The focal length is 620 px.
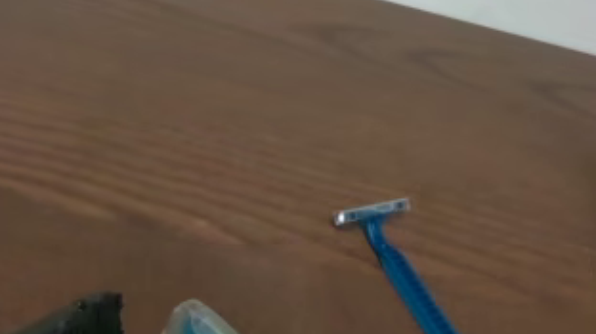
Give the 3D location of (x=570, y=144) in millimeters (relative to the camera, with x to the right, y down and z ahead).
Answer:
(209, -16, 451)

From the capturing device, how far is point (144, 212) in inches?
13.25

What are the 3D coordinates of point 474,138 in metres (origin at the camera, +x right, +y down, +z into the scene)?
(0.127, -0.020, 0.434)

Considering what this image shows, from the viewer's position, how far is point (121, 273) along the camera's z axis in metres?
0.31

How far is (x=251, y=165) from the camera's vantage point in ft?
1.24

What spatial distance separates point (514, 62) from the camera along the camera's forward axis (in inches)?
21.28

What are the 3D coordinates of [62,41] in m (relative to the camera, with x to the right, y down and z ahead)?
(-0.156, -0.086, 0.444)

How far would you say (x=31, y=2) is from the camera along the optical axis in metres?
0.47

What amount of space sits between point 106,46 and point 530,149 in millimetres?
308

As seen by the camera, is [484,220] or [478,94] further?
[478,94]

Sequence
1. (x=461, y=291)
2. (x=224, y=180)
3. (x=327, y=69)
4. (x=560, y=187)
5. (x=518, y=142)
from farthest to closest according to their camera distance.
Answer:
(x=327, y=69)
(x=518, y=142)
(x=560, y=187)
(x=224, y=180)
(x=461, y=291)

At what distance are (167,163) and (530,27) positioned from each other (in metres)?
0.39

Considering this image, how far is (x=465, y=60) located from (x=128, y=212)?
32.0cm

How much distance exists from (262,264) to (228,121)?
11.7 centimetres

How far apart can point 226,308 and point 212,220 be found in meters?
0.06

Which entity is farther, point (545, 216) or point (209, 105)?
point (209, 105)

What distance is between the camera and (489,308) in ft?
1.04

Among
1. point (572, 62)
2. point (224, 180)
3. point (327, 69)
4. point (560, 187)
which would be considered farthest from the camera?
point (572, 62)

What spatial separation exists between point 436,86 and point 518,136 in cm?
7.8

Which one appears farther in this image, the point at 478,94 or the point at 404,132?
the point at 478,94

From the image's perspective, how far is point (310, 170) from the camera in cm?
38.2

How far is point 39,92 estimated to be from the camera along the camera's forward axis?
0.40 metres

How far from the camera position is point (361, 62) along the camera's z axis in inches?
19.36
